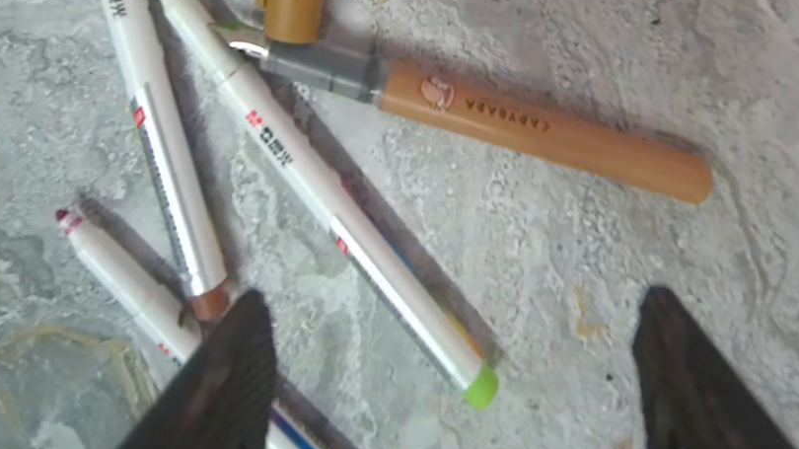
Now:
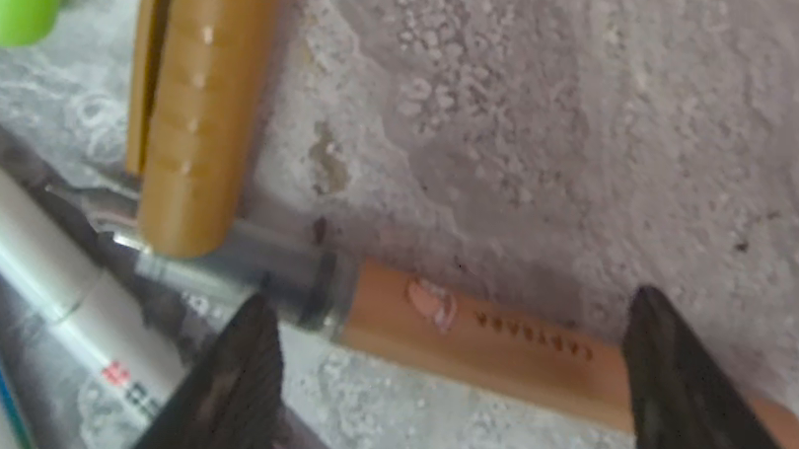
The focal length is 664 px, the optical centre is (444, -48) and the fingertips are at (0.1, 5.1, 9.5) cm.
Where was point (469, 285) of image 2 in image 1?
[474, 66]
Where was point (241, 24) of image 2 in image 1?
out of view
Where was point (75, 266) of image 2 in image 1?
[231, 53]
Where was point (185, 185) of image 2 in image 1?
out of view
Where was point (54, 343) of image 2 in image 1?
[220, 96]
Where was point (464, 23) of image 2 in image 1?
out of view
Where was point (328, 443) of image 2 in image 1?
[393, 204]
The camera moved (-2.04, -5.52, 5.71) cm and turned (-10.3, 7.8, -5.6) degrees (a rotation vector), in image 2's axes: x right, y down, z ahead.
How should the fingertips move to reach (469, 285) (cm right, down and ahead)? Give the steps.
In image 1: (474, 66)
Lens distortion: small
With the camera's turn undone = (474, 66) rotated by (10.3, -7.8, 5.6) degrees = (378, -56)
Shift in y = -56 - 285 = -341 px
Pixels from centre = -56 - (-48) = -8 px
Depth = (focal length * move down - pixels from centre * move ahead) / shift = (664 * (-5.52) - (-8) * 5.71) / (-341) = (-3665.28 - (-45.68)) / (-341) = -3619.6 / (-341) = 10.6 cm
Right of the camera: about 0.4 cm
Down from the camera: about 5.0 cm
Offset = (right, down, depth) - fingertips = (0.4, 5.0, 10.6) - (0.1, 5.1, 9.5) = (0.3, -0.1, 1.1) cm
Between the fingers? maybe
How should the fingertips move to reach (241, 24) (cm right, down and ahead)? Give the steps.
In image 1: out of view, so can't triangulate
Estimated depth: about 8.3 cm
Right of the camera = (x - centre x) * depth / focal length = (241 - 444) * 8.3 / 664 = -2.5 cm
Down from the camera = (y - centre y) * depth / focal length = (24 - (-48)) * 8.3 / 664 = 0.9 cm
Offset = (right, down, depth) - fingertips = (-2.5, 0.9, 8.3) - (0.1, 5.1, 9.5) = (-2.6, -4.2, -1.2) cm
Between the fingers? no
